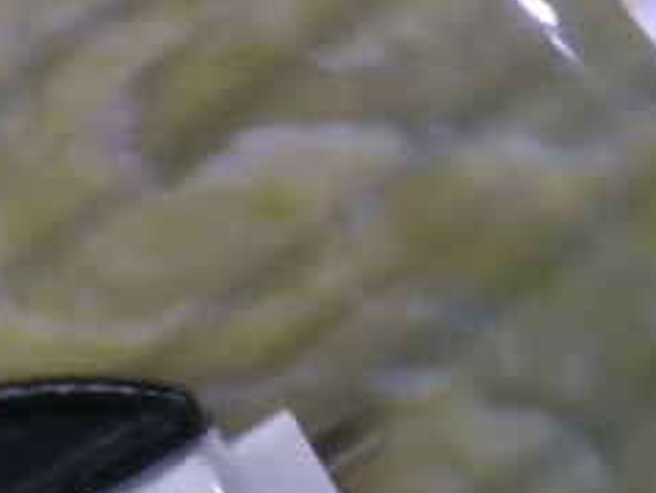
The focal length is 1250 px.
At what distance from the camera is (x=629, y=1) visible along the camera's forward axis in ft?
1.09

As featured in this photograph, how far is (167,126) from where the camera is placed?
325mm

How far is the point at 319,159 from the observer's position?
0.33 m

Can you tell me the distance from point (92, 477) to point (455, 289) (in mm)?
105

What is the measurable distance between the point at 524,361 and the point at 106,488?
0.369ft

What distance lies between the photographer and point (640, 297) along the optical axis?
1.094 feet

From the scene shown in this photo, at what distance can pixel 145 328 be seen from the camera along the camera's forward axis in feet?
1.07

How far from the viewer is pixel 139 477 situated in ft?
0.99

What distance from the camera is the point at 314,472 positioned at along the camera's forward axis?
31.3cm

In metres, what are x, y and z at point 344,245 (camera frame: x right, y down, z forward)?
(0.004, 0.000, 0.329)

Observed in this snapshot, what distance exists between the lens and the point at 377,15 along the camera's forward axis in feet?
1.08

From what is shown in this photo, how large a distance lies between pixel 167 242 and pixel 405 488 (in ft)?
0.29

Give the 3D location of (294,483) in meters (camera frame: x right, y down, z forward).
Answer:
(-0.008, 0.059, 0.312)

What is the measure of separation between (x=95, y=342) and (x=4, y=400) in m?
0.03

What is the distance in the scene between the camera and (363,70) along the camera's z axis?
328mm

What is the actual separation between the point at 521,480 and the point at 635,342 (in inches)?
1.81

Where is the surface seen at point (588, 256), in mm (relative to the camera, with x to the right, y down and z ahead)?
(67, 2, 333)

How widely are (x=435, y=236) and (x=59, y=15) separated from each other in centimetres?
11.5
